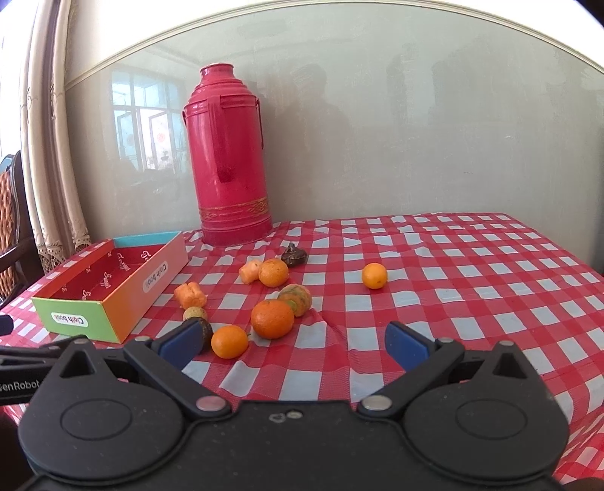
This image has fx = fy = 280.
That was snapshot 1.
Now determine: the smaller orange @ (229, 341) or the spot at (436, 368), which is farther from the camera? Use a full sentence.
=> When the smaller orange @ (229, 341) and the spot at (436, 368) are compared by camera distance, the farther is the smaller orange @ (229, 341).
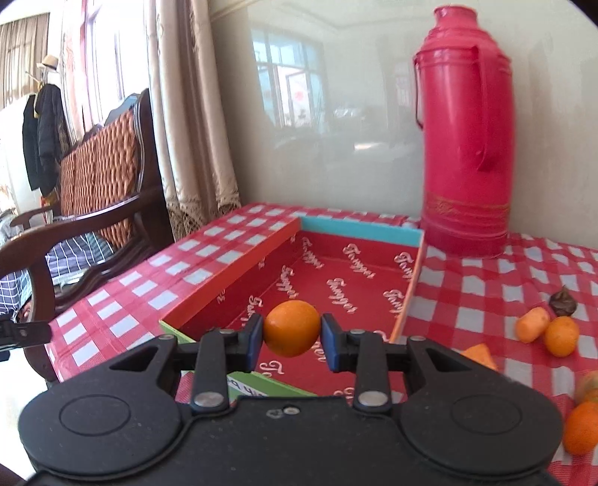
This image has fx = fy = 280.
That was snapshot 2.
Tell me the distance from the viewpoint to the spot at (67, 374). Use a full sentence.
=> Relative to the camera, the spot at (67, 374) sits at a depth of 20.8 centimetres.
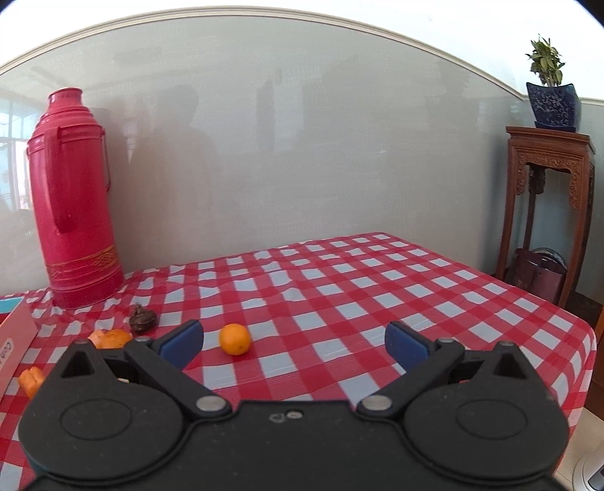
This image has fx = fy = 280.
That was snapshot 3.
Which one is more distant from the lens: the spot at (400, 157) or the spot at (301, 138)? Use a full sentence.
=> From the camera's viewpoint, the farther of the spot at (400, 157) and the spot at (301, 138) is the spot at (400, 157).
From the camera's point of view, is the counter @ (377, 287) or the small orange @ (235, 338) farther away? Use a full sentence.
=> In terms of distance to the camera, between the small orange @ (235, 338) and the counter @ (377, 287) the larger belongs to the counter.
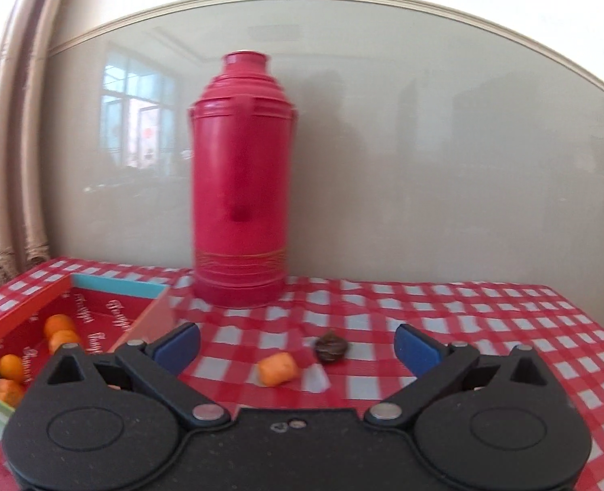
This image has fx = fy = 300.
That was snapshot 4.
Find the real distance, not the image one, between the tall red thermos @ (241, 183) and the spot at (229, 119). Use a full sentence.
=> The spot at (229, 119) lies at a distance from the tall red thermos @ (241, 183) of about 8.0 centimetres.
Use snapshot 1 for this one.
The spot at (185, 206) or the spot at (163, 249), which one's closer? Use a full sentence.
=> Of the spot at (163, 249) and the spot at (185, 206), the camera is closer to the spot at (163, 249).
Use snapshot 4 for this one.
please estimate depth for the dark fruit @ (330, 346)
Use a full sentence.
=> The range from the camera to the dark fruit @ (330, 346) is 30.0 centimetres.
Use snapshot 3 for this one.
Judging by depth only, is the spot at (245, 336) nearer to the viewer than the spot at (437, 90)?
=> Yes
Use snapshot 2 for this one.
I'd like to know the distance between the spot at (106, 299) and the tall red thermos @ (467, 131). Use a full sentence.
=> The spot at (106, 299) and the tall red thermos @ (467, 131) are 53.3 centimetres apart.
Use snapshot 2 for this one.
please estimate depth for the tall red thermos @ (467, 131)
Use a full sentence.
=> The camera is separated from the tall red thermos @ (467, 131) by 26.5 centimetres.
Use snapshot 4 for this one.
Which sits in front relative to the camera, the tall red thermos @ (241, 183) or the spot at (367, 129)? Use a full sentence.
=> When the tall red thermos @ (241, 183) and the spot at (367, 129) are compared by distance to the camera, the closer is the tall red thermos @ (241, 183).
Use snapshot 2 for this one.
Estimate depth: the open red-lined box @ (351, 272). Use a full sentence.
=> From where the picture was taken, the open red-lined box @ (351, 272) is about 33.5 centimetres away.
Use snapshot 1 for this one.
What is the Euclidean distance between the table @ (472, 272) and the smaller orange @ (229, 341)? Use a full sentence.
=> The table @ (472, 272) and the smaller orange @ (229, 341) are 32.5 centimetres apart.
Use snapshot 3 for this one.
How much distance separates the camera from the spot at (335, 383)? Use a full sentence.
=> The spot at (335, 383) has a depth from the camera of 22.0 centimetres.
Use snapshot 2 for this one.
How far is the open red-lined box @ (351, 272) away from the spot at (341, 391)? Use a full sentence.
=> Between the open red-lined box @ (351, 272) and the spot at (341, 391), the distance is 17.0 centimetres.
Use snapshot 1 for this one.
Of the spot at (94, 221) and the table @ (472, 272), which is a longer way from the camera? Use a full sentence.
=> Comparing how far the spot at (94, 221) and the table @ (472, 272) are from the camera, the farther is the spot at (94, 221).
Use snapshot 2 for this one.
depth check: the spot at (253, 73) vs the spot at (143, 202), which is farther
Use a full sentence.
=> Out of the spot at (253, 73) and the spot at (143, 202), the one further from the camera is the spot at (143, 202).
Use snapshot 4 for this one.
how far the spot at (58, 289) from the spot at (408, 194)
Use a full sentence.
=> Measured point to point, the spot at (58, 289) and the spot at (408, 194) are 56.6 centimetres apart.
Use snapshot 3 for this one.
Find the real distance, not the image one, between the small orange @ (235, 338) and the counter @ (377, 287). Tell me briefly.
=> Straight-line distance, the small orange @ (235, 338) to the counter @ (377, 287): 22.2 centimetres.
